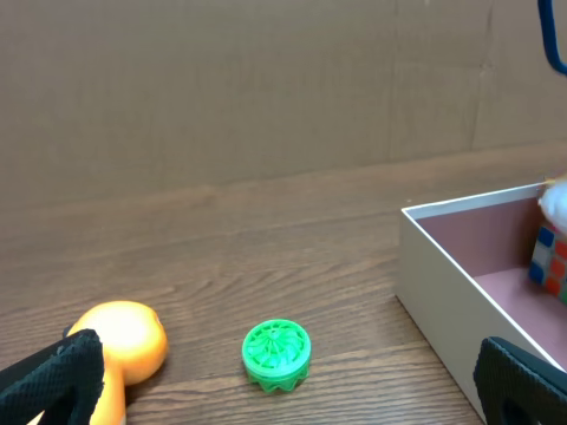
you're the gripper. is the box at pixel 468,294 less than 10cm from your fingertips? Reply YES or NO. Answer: NO
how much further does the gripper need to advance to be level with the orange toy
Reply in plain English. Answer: Looking down the gripper's axis, the fingertips are behind the orange toy by 13.9cm.
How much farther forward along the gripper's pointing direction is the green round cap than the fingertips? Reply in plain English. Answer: The approach-axis offset between the TCP and the green round cap is 14.2cm.
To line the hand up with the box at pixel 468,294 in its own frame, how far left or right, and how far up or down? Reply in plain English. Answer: The alignment correction needed for the box at pixel 468,294 in the gripper's frame is 10.7cm right and 7.4cm down.
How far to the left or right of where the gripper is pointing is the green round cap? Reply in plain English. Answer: In the left-right direction, the green round cap is displaced from the claw by 1.2cm left.
